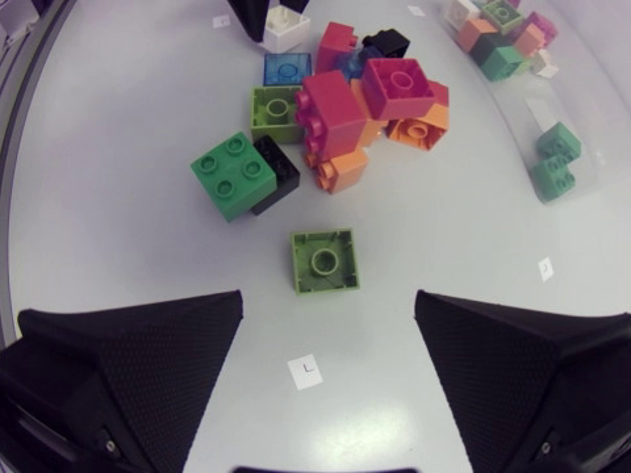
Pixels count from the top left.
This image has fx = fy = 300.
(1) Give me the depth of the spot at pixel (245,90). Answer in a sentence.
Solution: That's 7.5 inches.
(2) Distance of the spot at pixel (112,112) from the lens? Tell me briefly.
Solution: Somewhere near 7.0 inches.
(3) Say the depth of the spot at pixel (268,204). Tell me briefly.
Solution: Around 6.5 inches.
